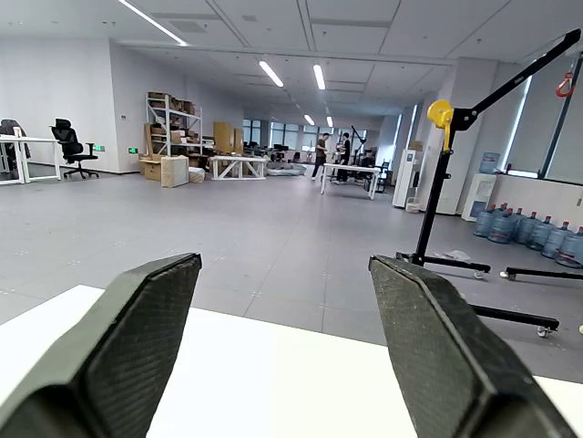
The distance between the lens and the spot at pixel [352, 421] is 32 cm.
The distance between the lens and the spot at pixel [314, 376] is 38 cm.
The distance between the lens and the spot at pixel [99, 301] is 6 cm.
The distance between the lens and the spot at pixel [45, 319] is 43 cm.
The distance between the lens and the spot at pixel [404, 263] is 9 cm.
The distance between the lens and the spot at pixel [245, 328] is 46 cm.
